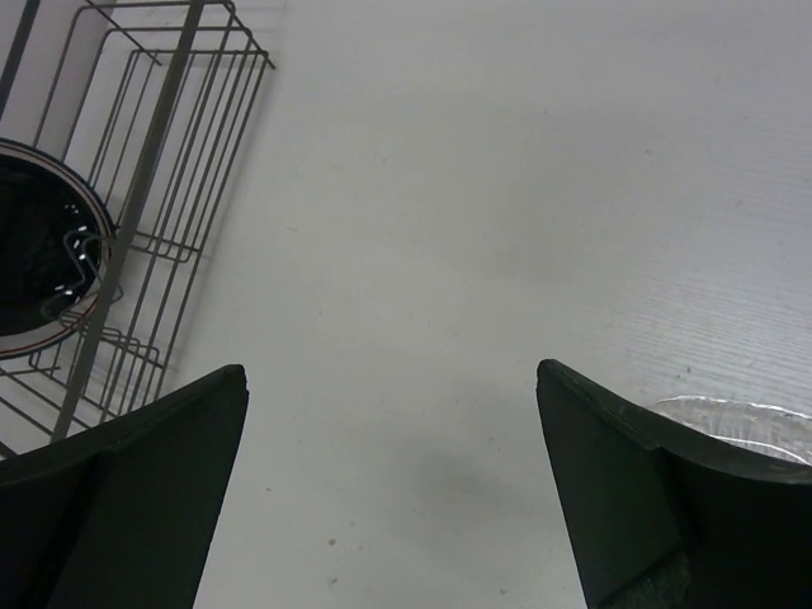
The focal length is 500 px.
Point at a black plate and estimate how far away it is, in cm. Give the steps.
Pixel: (55, 221)
Edges: (56, 160), (56, 340)
Apparent span = 340 - 160 = 180 px
Real span ≈ 17.1 cm
Distance = focal length * real span / apparent span = 500 * 17.1 / 180 = 47.5 cm
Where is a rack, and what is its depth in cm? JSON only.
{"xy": [170, 91], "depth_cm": 36.9}
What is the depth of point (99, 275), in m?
0.459
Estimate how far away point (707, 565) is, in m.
0.065
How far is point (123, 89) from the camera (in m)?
0.570
